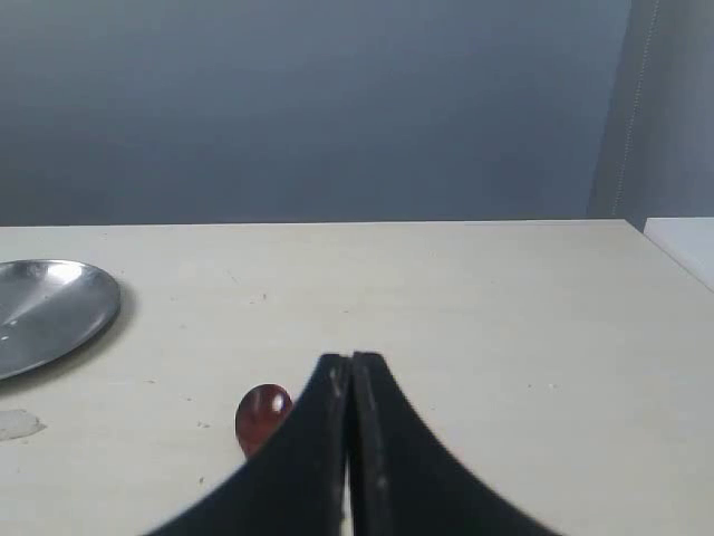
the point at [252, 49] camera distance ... 82.2cm.
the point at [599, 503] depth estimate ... 33.2cm.
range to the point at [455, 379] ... 43.0cm.
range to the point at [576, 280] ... 56.7cm.
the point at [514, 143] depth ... 93.6cm.
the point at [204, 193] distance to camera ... 91.0cm.
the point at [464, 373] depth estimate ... 43.6cm.
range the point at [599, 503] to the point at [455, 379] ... 12.9cm.
